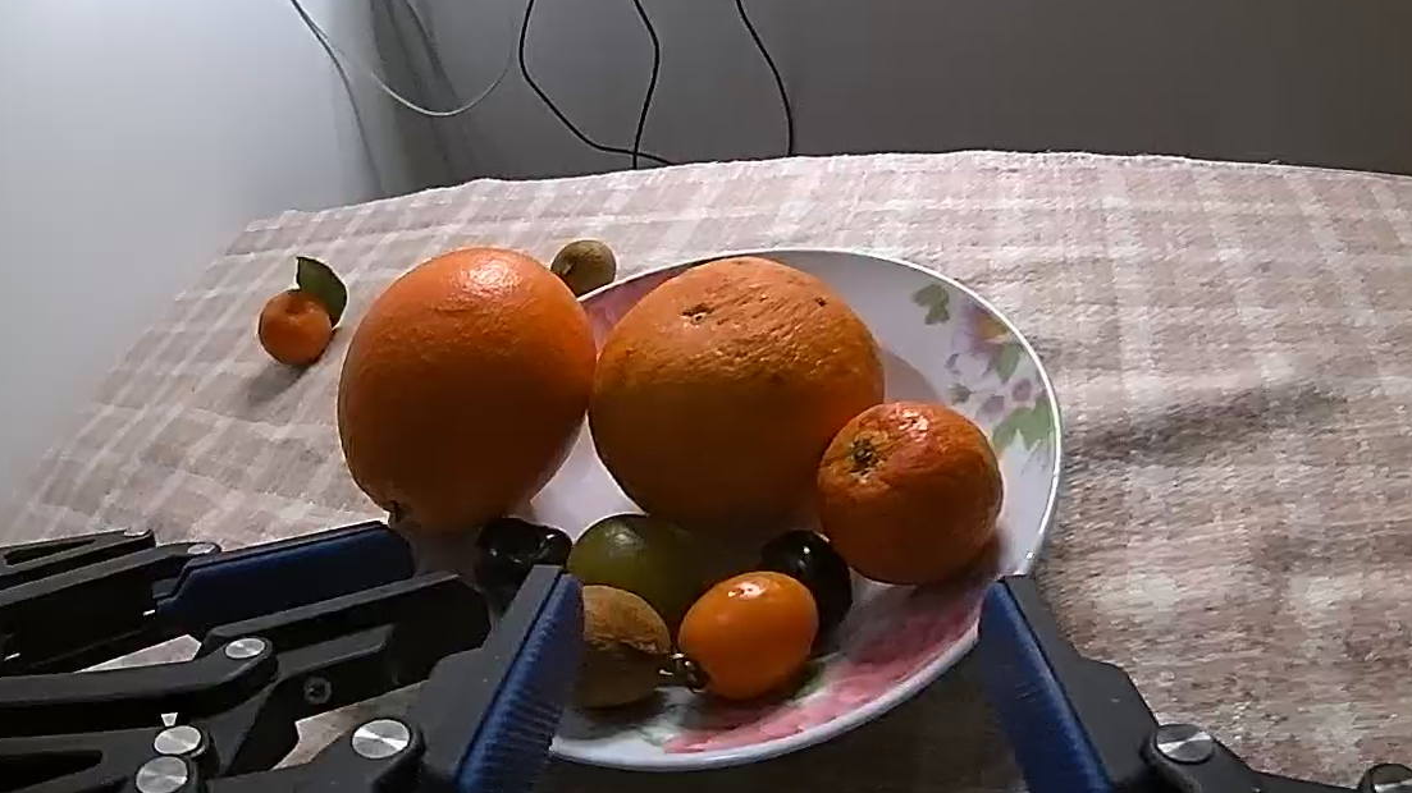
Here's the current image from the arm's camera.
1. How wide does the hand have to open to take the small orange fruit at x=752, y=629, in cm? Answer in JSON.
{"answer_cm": 3}
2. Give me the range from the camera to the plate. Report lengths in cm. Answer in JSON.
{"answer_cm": 22}
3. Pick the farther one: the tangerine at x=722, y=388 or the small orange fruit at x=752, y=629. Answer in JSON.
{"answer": "tangerine"}
